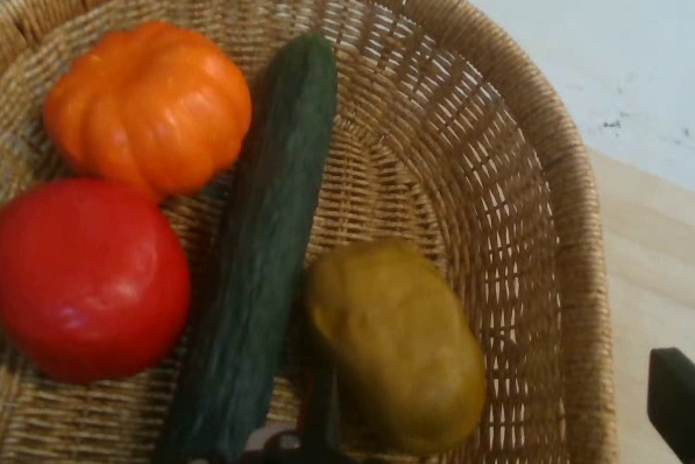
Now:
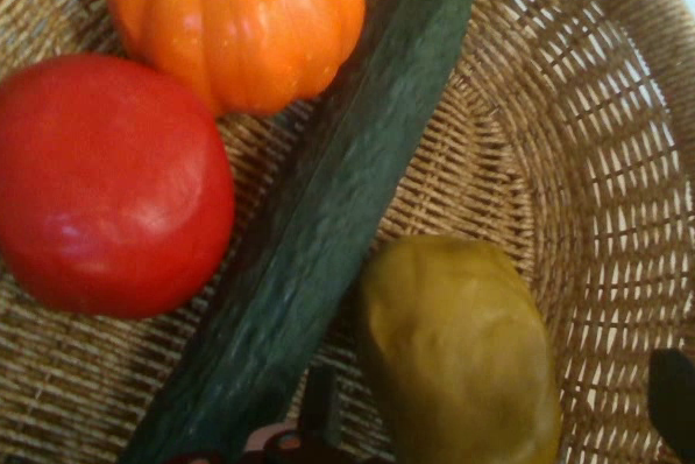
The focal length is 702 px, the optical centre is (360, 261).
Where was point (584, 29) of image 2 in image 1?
[427, 57]
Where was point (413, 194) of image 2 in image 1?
[333, 220]
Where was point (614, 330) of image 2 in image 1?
[516, 279]
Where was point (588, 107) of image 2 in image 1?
[450, 115]
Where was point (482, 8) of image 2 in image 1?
[348, 64]
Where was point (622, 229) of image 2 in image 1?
[503, 199]
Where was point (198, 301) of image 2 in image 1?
[180, 349]
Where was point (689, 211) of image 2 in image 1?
[541, 169]
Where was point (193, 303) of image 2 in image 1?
[177, 352]
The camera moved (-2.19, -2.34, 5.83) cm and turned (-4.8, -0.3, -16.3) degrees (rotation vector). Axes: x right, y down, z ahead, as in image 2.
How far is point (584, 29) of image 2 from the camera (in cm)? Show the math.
Match in image 1: (427, 57)
Lens distortion: small
With the camera's turn undone = (427, 57) rotated by (4.8, 0.3, 16.3) degrees = (497, 21)
Disparity in x = 497 - 584 = -87 px
Pixels from centre = 497 - 360 = 137 px
Depth = (focal length × move right - pixels from centre × move ahead) / disparity = (702 × (-2.19) - 137 × 5.83) / (-87) = (-1537.38 - 798.71) / (-87) = -2336.09 / (-87) = 26.9 cm
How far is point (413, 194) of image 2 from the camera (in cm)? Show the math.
Match in image 1: (333, 220)
Lens distortion: small
With the camera's turn undone = (333, 220) rotated by (4.8, 0.3, 16.3) degrees = (357, 156)
Disparity in x = 357 - 413 = -56 px
Pixels from centre = 357 - 360 = -3 px
Depth = (focal length × move right - pixels from centre × move ahead) / disparity = (702 × (-2.19) - (-3) × 5.83) / (-56) = (-1537.38 - (-17.49)) / (-56) = -1519.89 / (-56) = 27.1 cm
